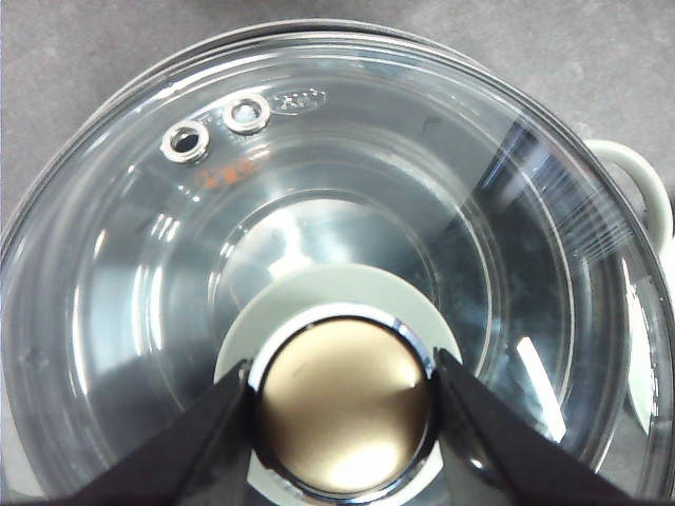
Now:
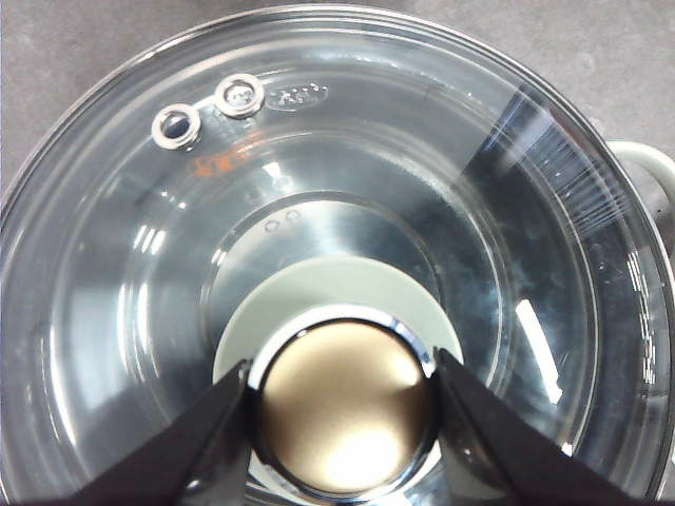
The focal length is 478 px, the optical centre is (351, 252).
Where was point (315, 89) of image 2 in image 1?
[314, 93]
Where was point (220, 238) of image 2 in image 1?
[229, 232]
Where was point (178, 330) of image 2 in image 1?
[188, 317]
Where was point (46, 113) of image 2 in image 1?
[69, 118]
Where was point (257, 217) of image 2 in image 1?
[264, 213]
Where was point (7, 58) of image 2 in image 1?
[33, 67]
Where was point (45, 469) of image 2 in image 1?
[67, 432]
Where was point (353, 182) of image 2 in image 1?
[352, 180]
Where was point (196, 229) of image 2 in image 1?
[206, 221]
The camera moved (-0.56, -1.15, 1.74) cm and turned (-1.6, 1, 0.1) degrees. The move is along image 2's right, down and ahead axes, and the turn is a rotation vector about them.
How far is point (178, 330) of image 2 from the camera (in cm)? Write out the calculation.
In image 1: (188, 317)
Lens distortion: small
Without the rotation = (188, 317) rotated by (1.6, -1, -0.1) degrees = (179, 304)
Parallax in y = 304 - 330 = -26 px
Pixels from centre = 304 - 252 = 52 px
Depth = (focal length * move down - pixels from centre * move ahead) / parallax = (478 * (-1.15) - 52 * 1.74) / (-26) = (-549.7 - 90.48) / (-26) = -640.18 / (-26) = 24.6 cm
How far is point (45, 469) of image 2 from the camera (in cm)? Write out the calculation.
In image 1: (67, 432)
Lens distortion: small
Without the rotation = (67, 432) rotated by (1.6, -1, -0.1) degrees = (59, 419)
Parallax in y = 419 - 469 = -50 px
Pixels from centre = 419 - 252 = 167 px
Depth = (focal length * move down - pixels from centre * move ahead) / parallax = (478 * (-1.15) - 167 * 1.74) / (-50) = (-549.7 - 290.58) / (-50) = -840.28 / (-50) = 16.8 cm
